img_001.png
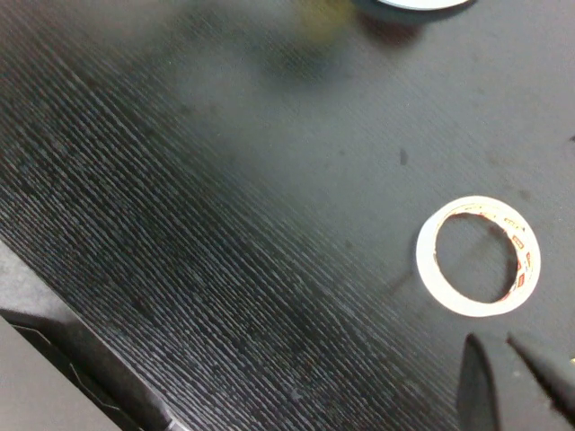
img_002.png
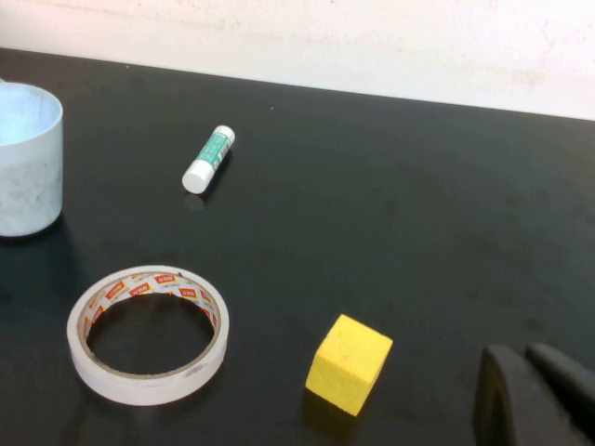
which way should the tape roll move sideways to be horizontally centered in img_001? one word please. left
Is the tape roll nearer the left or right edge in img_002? left
